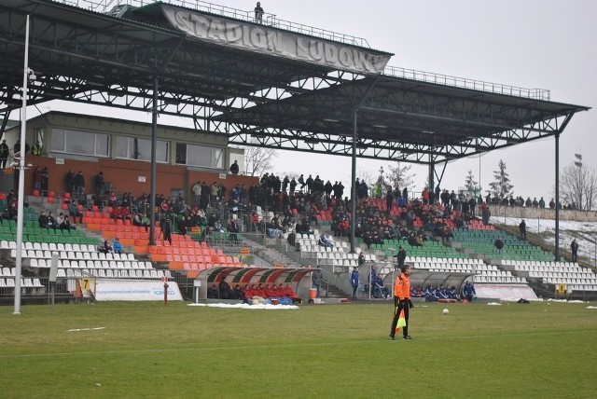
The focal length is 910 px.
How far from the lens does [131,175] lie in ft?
183

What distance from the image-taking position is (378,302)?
149ft

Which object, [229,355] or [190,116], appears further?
[190,116]

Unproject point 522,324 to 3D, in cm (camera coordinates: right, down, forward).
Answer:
(702, 393, 2844)

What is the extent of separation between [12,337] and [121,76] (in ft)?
103

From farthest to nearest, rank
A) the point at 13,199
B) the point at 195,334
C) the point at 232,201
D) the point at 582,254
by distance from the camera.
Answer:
the point at 582,254 > the point at 232,201 > the point at 13,199 > the point at 195,334

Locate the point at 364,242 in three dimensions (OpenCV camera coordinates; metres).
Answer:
(4.21, 2.78, 58.22)

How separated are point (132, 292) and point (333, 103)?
23.9 metres

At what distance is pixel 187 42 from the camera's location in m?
45.5

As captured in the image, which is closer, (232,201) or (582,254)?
(232,201)

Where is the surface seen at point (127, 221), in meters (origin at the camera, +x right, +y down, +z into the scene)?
(-9.09, 1.16, 48.25)

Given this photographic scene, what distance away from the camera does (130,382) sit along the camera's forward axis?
13555mm

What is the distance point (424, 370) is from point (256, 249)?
3582 cm

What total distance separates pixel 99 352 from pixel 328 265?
107ft

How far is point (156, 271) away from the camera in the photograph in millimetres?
41781

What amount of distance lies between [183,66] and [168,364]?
120ft

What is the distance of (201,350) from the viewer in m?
18.0

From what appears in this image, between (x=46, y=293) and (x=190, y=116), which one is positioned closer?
(x=46, y=293)

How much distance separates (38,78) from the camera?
166 ft

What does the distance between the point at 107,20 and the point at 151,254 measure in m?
11.6

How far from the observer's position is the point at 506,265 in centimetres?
6269

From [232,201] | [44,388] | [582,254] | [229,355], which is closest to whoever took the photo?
[44,388]

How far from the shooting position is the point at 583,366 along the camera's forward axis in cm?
1644
